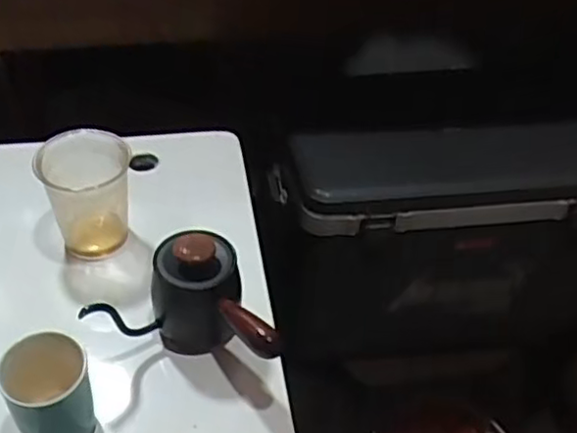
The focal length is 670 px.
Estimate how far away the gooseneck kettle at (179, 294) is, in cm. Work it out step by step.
Opposite edges: (78, 317), (272, 327)
Actual size ≈ 16.7 cm
Size in pixels = √((272 - 78)² + (327 - 317)²) = 194 px
Distance = focal length · actual size / size in pixels = 670 · 16.7 / 194 = 57.7 cm
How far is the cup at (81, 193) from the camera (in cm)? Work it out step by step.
Opposite edges: (81, 128), (81, 258)
Actual size ≈ 12.9 cm
Size in pixels = 258 - 128 = 130 px
Distance = focal length · actual size / size in pixels = 670 · 12.9 / 130 = 66.5 cm
